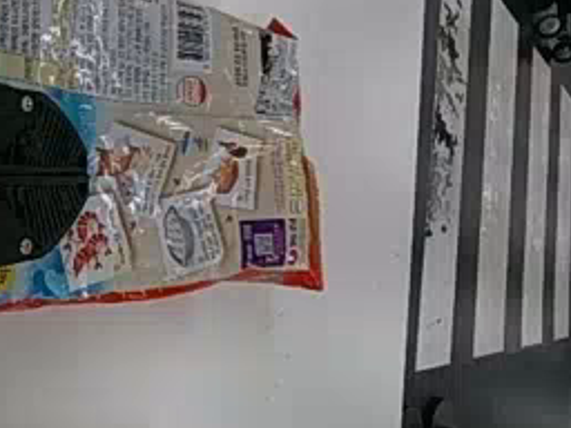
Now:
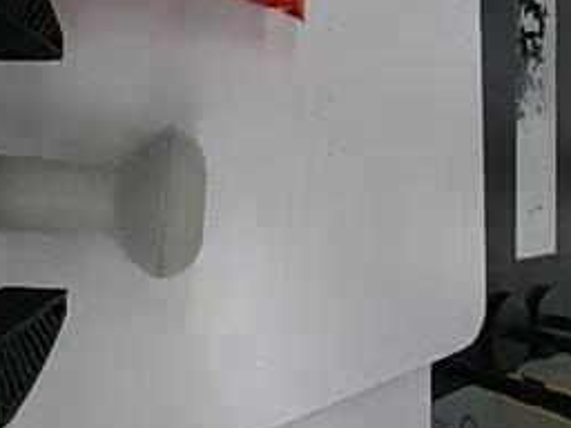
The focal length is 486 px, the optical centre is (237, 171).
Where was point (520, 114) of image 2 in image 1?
[428, 233]
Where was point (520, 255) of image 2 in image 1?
[419, 367]
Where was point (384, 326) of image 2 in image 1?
out of view
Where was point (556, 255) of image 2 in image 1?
[449, 366]
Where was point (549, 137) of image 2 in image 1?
[451, 254]
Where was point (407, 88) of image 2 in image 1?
[344, 345]
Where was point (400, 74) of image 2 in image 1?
[340, 334]
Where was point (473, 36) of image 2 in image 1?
[404, 277]
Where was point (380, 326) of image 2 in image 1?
out of view
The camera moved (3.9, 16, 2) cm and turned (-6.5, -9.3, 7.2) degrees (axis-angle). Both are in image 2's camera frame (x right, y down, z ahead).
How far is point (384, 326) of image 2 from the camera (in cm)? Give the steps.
In image 1: out of view, so can't triangulate
Depth by eye ≈ 38.3 cm
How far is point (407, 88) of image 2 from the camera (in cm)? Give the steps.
In image 1: (344, 345)
Lens distortion: small
Corrected for the turn = (344, 345) rotated by (6.5, 9.3, -7.2) degrees = (444, 273)
Shift in y = 273 - 88 = 185 px
Pixels from centre = 273 - 171 = 102 px
Depth = (focal length × move down - pixels from centre × move ahead) / shift = (486 × 16 - 102 × 2) / 185 = (7776 - 204) / 185 = 7572 / 185 = 40.9 cm
